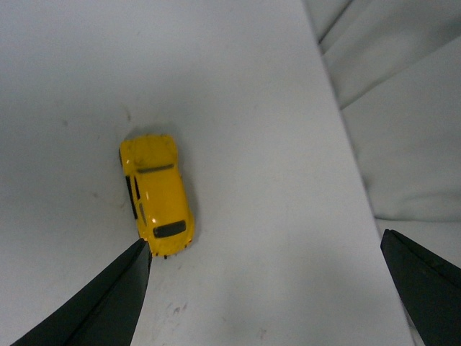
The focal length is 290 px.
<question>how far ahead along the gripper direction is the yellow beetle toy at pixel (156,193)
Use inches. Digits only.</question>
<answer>4.1</answer>
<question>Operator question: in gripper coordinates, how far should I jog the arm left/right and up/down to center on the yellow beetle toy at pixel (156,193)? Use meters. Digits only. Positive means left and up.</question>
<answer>(+0.064, -0.049)</answer>
